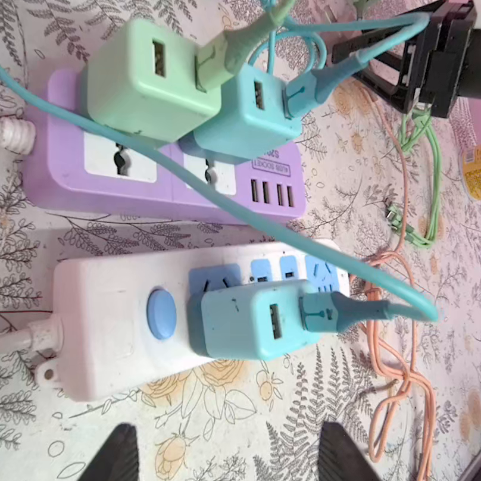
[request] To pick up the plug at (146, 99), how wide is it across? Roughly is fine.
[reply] 5cm
